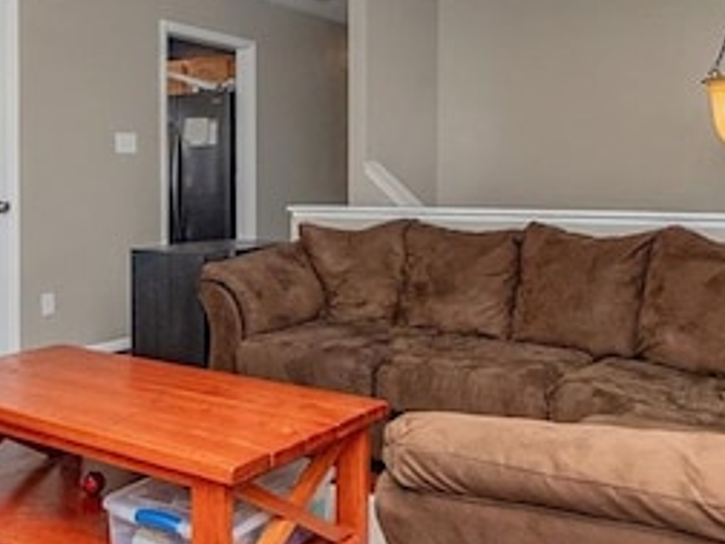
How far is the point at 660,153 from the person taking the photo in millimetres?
5790

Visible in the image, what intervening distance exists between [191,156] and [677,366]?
4.00 m

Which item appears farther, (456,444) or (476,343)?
(476,343)

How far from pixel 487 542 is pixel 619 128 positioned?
5.10m

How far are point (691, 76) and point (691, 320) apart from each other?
289 centimetres

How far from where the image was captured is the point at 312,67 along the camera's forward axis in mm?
6993

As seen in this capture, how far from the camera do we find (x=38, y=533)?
2350mm

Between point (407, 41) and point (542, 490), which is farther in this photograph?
point (407, 41)

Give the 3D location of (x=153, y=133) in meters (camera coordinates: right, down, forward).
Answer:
(-1.33, -0.87, 5.36)

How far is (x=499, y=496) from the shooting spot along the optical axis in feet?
3.79

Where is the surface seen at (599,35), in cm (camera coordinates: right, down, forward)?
(149, -154, 590)

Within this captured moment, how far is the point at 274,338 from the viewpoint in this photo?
354 centimetres

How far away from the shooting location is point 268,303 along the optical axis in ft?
12.0

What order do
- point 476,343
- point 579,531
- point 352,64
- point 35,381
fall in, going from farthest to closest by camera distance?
point 352,64 → point 476,343 → point 35,381 → point 579,531

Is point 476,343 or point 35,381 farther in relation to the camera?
point 476,343

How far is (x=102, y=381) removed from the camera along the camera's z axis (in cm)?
256

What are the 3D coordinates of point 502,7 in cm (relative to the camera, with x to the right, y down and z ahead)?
(93, -184, 616)

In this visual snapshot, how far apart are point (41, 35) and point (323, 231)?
1.94m

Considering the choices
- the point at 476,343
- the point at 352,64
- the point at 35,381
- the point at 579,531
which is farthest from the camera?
the point at 352,64

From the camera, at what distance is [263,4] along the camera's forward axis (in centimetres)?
633

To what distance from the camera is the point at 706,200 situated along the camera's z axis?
5.74 metres

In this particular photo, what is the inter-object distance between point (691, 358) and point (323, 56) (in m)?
4.66

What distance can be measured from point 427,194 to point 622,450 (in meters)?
5.17
